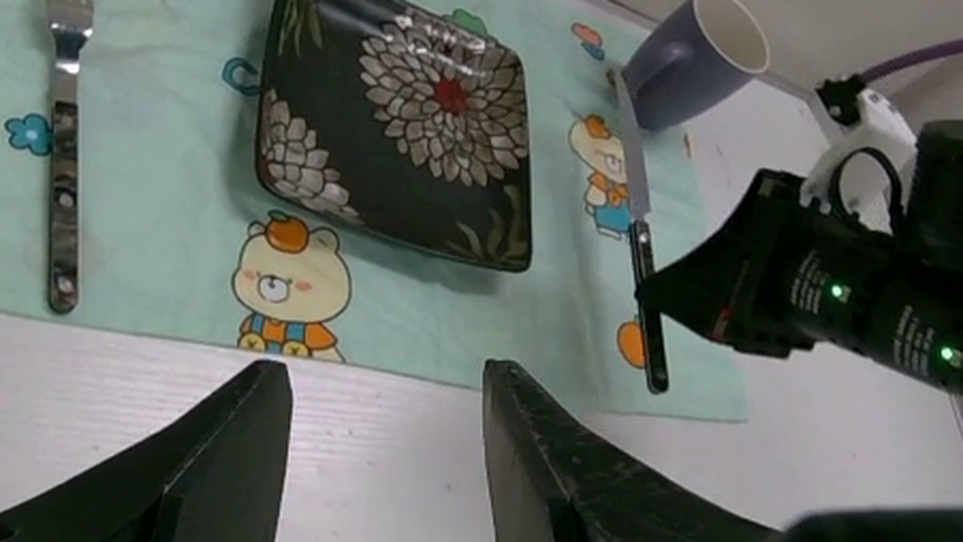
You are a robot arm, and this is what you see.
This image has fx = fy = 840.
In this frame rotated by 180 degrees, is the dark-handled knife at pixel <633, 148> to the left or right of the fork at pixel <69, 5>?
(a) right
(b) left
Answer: b
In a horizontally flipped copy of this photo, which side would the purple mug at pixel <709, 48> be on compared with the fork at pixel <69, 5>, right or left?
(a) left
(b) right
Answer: a
